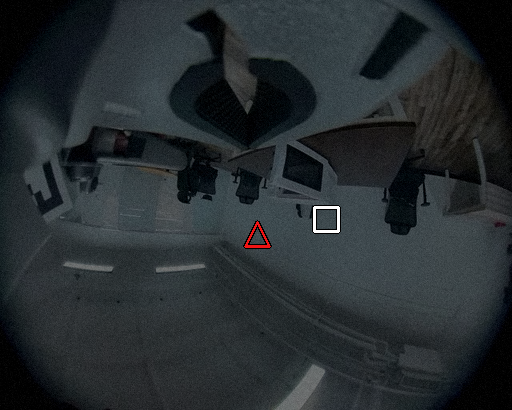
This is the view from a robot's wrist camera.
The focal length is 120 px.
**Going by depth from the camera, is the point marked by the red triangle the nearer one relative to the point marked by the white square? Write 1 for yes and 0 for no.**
0

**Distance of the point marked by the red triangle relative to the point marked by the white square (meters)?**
About 1.90 m.

